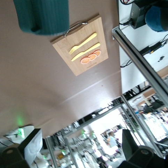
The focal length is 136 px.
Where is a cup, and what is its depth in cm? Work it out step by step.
Pixel: (42, 15)
Opposite edges: (17, 17), (69, 17)
Size in the image = 69 - 17 = 52 px
True size ~ 8.8 cm
Distance = focal length * true size / size in the image = 136 * 8.8 / 52 = 23.0 cm
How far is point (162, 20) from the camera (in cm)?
59.5
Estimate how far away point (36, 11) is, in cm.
21.0
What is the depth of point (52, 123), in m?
1.48
